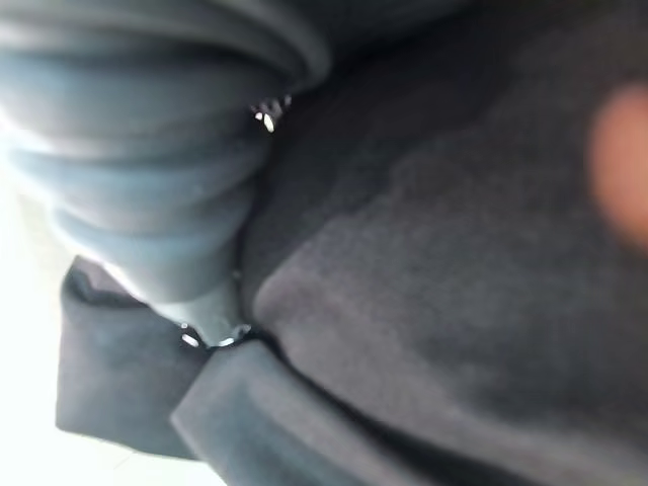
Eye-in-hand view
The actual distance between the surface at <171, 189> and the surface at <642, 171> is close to 10.9 cm.
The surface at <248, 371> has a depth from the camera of 9.6 cm.
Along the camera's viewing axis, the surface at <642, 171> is 7.5 cm out.
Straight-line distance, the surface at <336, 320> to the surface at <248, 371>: 3.3 cm.
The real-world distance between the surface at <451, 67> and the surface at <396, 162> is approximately 2.3 cm.
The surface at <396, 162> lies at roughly 8.2 cm from the camera.
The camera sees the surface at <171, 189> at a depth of 6.7 cm.
